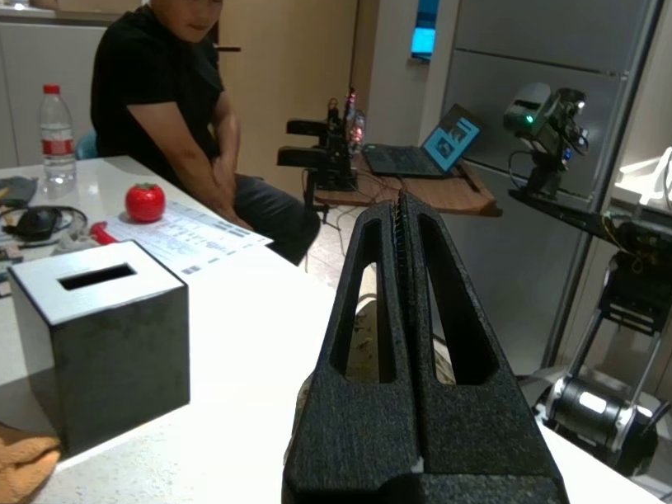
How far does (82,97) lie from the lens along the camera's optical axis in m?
2.24

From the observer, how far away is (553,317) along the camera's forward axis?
1.66 meters

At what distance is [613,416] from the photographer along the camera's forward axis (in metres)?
1.17

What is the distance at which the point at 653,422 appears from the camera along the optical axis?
135.3 centimetres

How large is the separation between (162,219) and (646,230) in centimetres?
103.0

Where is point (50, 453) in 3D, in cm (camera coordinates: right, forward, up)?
(-27.7, 52.5, -19.5)

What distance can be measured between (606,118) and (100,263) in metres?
1.44

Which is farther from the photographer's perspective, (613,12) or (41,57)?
(41,57)

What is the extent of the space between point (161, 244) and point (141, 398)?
1.499 ft

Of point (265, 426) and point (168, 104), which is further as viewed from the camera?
point (168, 104)

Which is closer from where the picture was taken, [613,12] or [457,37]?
[613,12]

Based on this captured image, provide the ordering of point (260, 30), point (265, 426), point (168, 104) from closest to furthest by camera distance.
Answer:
1. point (265, 426)
2. point (168, 104)
3. point (260, 30)

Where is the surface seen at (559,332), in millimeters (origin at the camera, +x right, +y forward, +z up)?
(708, 1652, -254)

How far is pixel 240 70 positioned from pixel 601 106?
1911 mm

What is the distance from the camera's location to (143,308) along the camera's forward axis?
0.53m

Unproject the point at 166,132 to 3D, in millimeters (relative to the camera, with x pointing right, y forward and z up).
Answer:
(-437, 1366, 311)

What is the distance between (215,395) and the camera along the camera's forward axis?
0.63 meters

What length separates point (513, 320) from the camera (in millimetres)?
1773

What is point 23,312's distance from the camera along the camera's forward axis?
0.56 metres

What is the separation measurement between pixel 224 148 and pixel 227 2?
54.60 inches

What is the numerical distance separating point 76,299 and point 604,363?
1.55 metres

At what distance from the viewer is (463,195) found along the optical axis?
146.3cm

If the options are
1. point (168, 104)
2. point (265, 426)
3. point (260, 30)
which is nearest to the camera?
point (265, 426)
